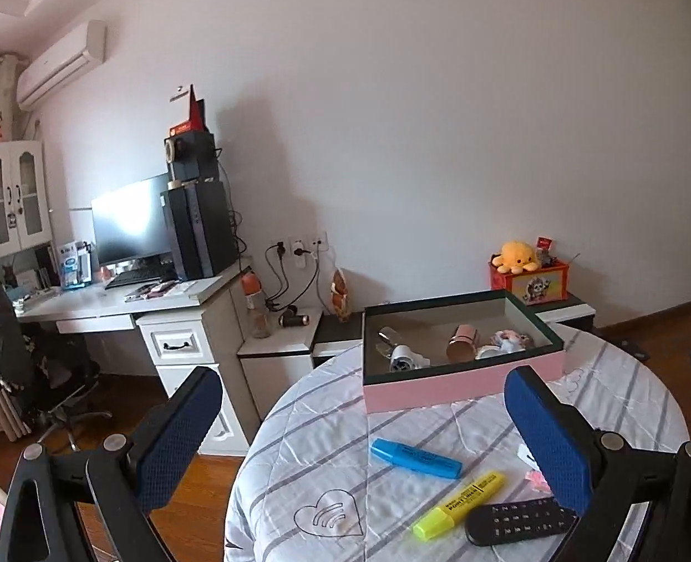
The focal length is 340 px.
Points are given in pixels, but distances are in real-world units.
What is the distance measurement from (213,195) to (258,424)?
0.980 m

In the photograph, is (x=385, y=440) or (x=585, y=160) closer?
(x=385, y=440)

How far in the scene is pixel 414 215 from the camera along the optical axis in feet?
4.810

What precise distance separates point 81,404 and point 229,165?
169.1 cm

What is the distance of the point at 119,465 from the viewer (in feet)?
0.191

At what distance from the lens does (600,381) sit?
0.360 metres

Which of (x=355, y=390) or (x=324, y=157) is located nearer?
(x=355, y=390)

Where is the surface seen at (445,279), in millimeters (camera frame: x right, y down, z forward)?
(459, -6, 1534)

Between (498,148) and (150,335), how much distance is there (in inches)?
64.51

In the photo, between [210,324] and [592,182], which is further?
[592,182]

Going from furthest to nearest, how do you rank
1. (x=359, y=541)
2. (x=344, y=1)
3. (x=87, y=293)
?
(x=87, y=293) → (x=344, y=1) → (x=359, y=541)

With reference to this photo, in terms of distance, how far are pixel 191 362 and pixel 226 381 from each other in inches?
5.82

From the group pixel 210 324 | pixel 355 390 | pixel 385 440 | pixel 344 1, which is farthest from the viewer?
pixel 344 1

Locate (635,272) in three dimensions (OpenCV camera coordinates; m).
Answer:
(1.666, -0.032, 1.446)

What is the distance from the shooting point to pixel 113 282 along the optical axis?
57.37 inches

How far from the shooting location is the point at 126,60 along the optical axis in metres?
1.328

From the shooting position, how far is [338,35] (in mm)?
1268

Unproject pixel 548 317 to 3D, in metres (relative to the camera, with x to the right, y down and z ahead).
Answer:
(0.810, 0.153, 1.194)

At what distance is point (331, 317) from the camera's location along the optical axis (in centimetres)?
156.8

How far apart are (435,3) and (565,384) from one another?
5.463ft

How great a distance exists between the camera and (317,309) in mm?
1579

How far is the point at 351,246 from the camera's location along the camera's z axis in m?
1.523

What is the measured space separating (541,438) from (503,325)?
0.560 meters
